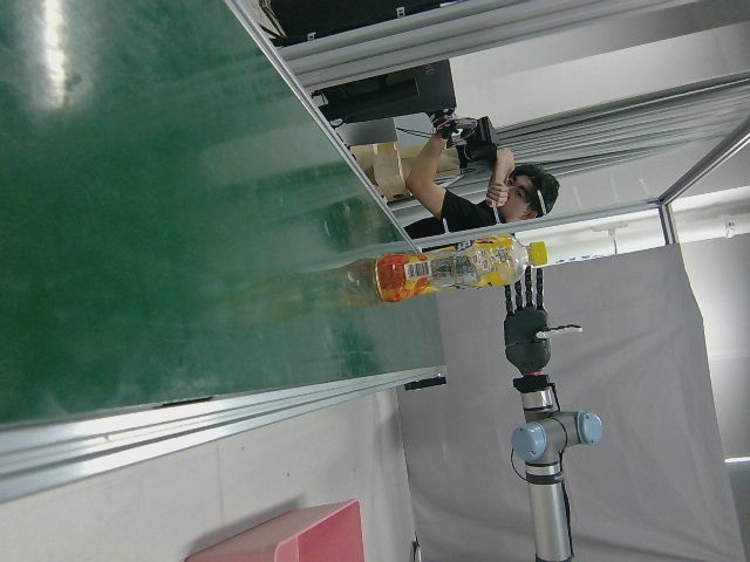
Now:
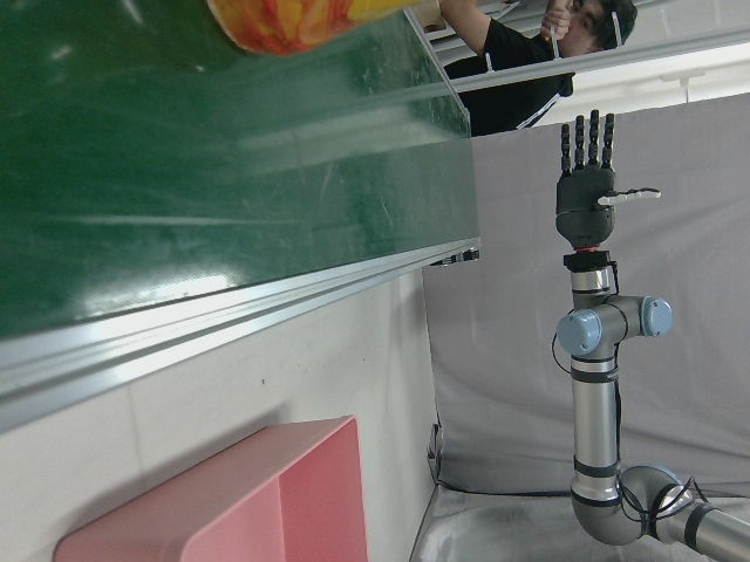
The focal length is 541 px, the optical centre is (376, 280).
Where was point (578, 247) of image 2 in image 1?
[524, 372]
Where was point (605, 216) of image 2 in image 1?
[542, 346]
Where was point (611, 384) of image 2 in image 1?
[558, 485]
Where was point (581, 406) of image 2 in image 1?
[537, 507]
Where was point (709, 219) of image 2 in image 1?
[630, 348]
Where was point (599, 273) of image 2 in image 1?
[542, 393]
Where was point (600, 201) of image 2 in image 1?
[538, 335]
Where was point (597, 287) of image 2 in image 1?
[542, 405]
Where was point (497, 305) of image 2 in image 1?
[463, 426]
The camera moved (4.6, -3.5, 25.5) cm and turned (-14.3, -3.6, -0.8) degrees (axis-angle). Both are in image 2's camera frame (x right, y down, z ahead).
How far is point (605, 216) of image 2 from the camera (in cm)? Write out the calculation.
Match in image 1: (542, 346)
Lens distortion: small
Without the rotation = (542, 346) rotated by (14.3, 3.6, 0.8) degrees = (580, 213)
Disparity in x = 580 - 605 = -25 px
Pixels from centre = 580 - 376 = 204 px
Depth = (focal length · move right - pixels from centre · move ahead) / disparity = (541 · 4.6 - 204 · 25.5) / (-25) = (2488.6 - 5202) / (-25) = -2713.4 / (-25) = 108.5 cm
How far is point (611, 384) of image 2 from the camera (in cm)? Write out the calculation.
Match in image 1: (558, 485)
Lens distortion: small
Without the rotation = (558, 485) rotated by (14.3, 3.6, 0.8) degrees = (583, 347)
Disparity in y = 347 - 384 = -37 px
Pixels from centre = 347 - 280 = 67 px
Depth = (focal length · move down - pixels from centre · move ahead) / disparity = (541 · (-3.5) - 67 · 25.5) / (-37) = (-1893.5 - 1708.5) / (-37) = -3602 / (-37) = 97.4 cm
